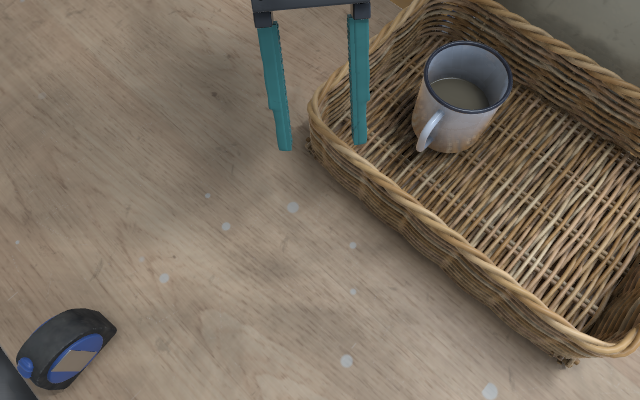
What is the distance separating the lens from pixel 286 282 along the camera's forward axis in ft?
1.482

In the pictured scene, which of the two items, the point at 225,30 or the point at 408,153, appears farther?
the point at 225,30

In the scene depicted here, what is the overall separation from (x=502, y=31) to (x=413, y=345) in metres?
0.356

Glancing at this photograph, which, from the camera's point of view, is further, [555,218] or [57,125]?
[57,125]

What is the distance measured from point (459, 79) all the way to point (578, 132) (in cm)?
15.4

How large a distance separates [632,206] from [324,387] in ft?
1.247

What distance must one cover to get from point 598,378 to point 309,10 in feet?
1.779

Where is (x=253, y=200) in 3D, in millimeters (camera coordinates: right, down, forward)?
(-76, 1, 487)

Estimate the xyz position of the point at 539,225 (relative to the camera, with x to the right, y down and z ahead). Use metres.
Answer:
(0.232, 0.027, 0.453)

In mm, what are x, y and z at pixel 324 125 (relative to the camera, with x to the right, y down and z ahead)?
(4, -72, 416)

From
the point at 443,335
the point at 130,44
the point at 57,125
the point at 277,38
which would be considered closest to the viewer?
the point at 277,38

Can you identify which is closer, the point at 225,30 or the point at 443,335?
the point at 443,335

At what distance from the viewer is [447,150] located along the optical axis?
18.67 inches

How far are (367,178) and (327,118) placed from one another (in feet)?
0.361

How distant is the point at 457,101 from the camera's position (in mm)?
467

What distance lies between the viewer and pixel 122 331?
439mm

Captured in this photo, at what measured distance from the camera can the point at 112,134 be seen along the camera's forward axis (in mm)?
524

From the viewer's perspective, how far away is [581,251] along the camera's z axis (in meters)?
0.448

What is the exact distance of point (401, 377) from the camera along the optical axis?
0.415 m

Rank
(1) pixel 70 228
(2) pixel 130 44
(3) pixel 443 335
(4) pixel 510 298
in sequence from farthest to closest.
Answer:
1. (2) pixel 130 44
2. (1) pixel 70 228
3. (3) pixel 443 335
4. (4) pixel 510 298

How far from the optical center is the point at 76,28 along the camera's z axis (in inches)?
23.11

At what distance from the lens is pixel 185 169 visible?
50.4cm

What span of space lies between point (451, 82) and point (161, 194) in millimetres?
352
